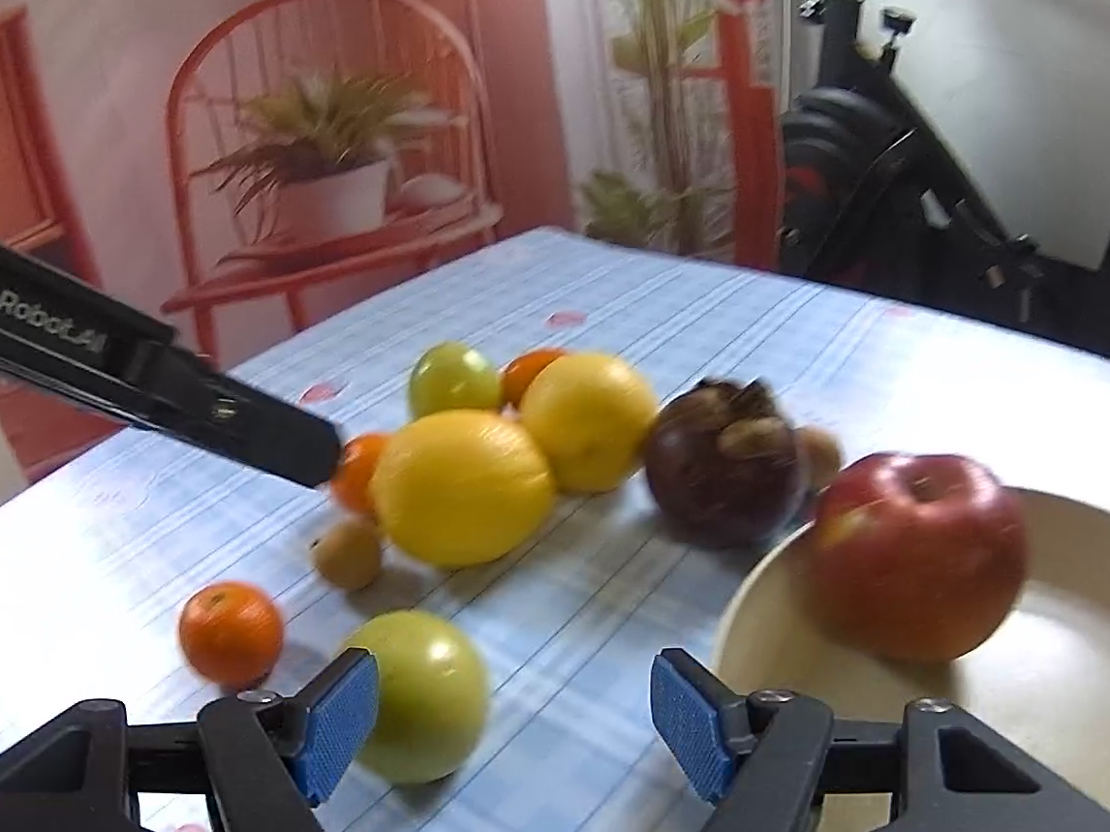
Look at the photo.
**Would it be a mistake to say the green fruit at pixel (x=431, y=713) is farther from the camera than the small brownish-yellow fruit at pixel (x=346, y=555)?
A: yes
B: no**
A

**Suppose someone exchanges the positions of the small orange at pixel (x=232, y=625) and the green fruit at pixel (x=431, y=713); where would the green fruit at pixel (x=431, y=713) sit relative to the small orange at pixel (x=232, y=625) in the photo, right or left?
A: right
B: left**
B

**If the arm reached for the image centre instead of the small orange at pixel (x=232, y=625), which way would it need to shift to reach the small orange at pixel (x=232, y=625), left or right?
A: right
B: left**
B

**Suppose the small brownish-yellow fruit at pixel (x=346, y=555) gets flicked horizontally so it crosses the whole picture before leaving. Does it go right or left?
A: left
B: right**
B

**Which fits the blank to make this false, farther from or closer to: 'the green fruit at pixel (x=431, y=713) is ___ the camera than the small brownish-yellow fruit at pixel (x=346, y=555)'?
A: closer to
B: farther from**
B

